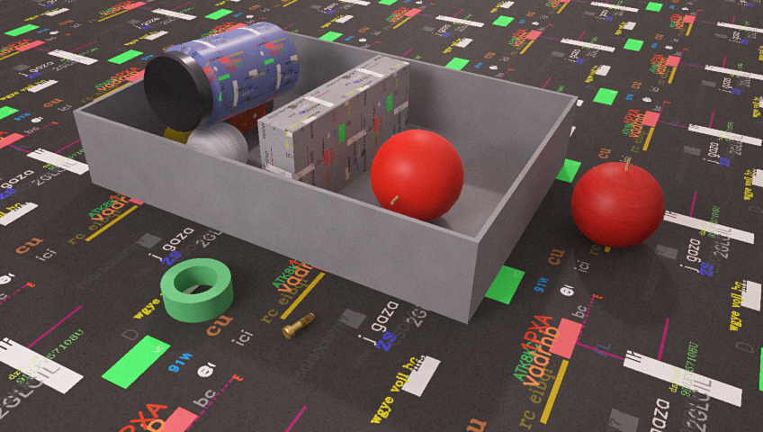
- Tell me the distance between the box at (337, 125) and the bolt at (297, 326). Measure in centimetres.
- 19.2 cm
- the bolt at (297, 326) further than 27 cm from cam
- Yes
- What's the straight distance from the spot at (155, 397) over to the jar at (220, 76)? Measure in centimetres.
- 26.8 cm
- How far away from the viewer does the spot at (113, 183) sit? Measure in centimetres.
- 60.9 cm
- Let me check the distance from the spot at (219, 69) to the spot at (282, 215). Measure in centimetres.
- 14.0 cm
